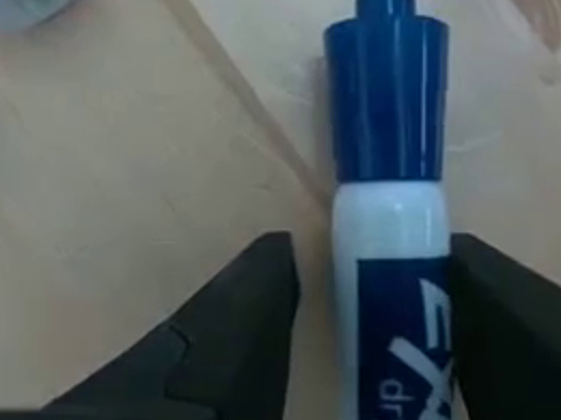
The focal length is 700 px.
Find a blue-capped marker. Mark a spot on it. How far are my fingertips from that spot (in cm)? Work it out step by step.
Where the fingertips would meet: at (367, 256), depth ≈ 10.9 cm
Blue-capped marker: at (389, 46), depth ≈ 9.2 cm
Forward = object depth - fingertip depth = 9.2 - 10.9 = -1.7 cm
Right of the fingertips ≈ 0.1 cm
Down from the fingertips ≈ -3.0 cm
Distance = √(forward² + right² + down²) = √((-1.7)² + 0.1² + (-3.0)²) = 3.4 cm
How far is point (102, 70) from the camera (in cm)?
10.0
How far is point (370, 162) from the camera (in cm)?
9.2
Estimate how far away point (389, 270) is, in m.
0.090
